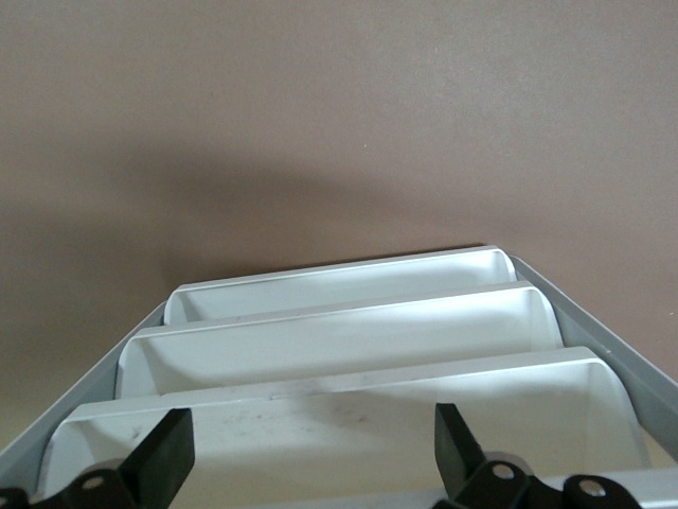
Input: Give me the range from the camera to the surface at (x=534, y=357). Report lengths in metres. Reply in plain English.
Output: The camera is separated from the surface at (x=534, y=357) by 0.179 m.
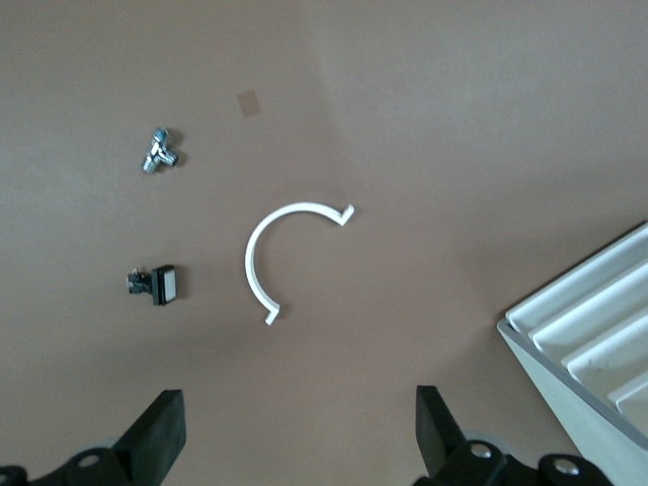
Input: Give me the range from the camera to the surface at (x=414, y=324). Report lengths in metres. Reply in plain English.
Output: The camera is separated from the surface at (x=414, y=324) by 0.570 m.
